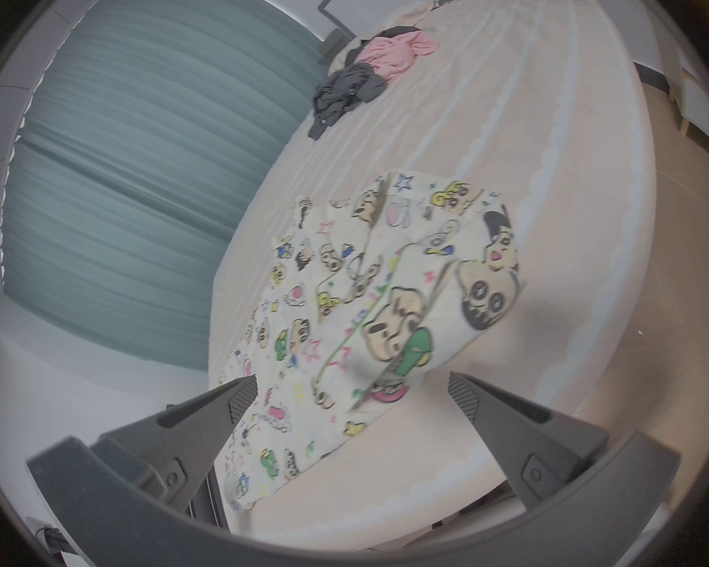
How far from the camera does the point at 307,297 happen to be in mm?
280

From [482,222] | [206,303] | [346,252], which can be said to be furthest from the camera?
[206,303]

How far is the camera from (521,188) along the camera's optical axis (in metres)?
0.13

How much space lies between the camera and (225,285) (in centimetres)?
82.7

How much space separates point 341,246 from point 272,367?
0.701 feet

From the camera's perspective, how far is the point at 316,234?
279 millimetres

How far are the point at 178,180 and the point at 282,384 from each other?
162.6 cm

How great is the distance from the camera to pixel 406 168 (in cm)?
23.1

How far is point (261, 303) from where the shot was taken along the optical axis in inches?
15.64

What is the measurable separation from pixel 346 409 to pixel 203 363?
8.230 feet

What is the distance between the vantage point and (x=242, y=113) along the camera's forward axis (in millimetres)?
1040

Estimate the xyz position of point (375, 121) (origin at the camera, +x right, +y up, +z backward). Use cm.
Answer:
(4.4, 32.1, -33.6)

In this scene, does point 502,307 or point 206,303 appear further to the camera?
point 206,303

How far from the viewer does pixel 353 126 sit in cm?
40.5

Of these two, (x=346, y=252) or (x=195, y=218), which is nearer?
(x=346, y=252)

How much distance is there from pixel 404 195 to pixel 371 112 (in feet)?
1.06

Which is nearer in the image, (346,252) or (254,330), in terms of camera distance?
(346,252)

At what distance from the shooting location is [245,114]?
1.05m

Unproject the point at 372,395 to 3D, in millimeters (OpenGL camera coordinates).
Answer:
(14, -85, -144)

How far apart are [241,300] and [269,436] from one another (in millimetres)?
417

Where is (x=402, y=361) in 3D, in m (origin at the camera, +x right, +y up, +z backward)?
(0.032, -0.051, -0.127)

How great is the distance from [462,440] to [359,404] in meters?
0.08

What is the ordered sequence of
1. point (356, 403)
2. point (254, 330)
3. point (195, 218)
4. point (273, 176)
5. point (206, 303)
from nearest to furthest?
point (356, 403) → point (254, 330) → point (273, 176) → point (195, 218) → point (206, 303)
